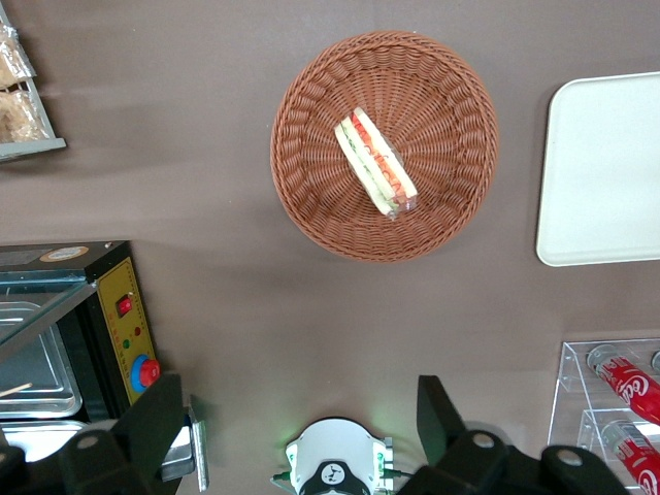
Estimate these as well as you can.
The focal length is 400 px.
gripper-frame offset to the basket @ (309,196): left 1.8 cm; up 6.4 cm; forward 42.6 cm
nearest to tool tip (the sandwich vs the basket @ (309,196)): sandwich
